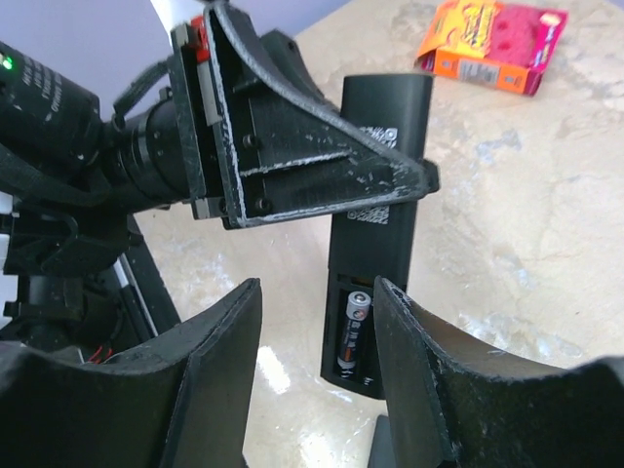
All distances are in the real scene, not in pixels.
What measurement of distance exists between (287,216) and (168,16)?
110 mm

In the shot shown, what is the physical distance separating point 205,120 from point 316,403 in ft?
1.033

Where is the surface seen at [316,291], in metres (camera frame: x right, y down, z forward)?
(-0.004, 0.058, 0.438)

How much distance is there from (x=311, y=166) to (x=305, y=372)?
295 millimetres

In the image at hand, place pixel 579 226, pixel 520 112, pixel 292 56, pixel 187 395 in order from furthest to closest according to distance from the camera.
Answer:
pixel 520 112 > pixel 579 226 > pixel 292 56 > pixel 187 395

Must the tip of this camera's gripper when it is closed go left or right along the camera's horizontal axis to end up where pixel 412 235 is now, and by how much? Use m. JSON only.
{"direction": "right", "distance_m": 0.042}

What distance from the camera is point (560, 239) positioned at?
0.406 meters

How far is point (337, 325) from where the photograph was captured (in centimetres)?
18.3

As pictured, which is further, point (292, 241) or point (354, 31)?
point (354, 31)

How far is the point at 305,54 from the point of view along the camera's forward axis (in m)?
0.582

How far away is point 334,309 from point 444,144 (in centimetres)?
36.2

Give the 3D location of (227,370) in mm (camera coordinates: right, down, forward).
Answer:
(-23, 32, 95)

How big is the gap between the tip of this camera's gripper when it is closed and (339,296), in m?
0.034

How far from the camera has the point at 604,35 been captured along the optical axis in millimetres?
491

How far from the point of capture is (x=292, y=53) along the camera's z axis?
0.202m

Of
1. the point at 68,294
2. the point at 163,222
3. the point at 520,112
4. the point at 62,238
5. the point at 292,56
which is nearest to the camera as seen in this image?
the point at 292,56

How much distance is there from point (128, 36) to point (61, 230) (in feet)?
1.286

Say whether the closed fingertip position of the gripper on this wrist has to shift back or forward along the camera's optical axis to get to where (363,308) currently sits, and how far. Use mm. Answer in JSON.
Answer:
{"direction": "forward", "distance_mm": 25}

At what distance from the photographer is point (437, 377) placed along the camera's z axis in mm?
67

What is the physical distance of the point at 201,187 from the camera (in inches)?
6.80

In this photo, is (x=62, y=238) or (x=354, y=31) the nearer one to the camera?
(x=62, y=238)

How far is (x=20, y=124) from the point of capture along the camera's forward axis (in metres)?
0.170

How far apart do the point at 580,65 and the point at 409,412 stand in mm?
564

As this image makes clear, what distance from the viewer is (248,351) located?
11.9cm

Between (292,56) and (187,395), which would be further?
(292,56)

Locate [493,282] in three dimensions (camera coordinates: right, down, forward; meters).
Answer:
(0.184, 0.045, 0.403)

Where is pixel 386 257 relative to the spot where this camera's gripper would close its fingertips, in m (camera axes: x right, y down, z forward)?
(0.031, -0.010, 0.018)
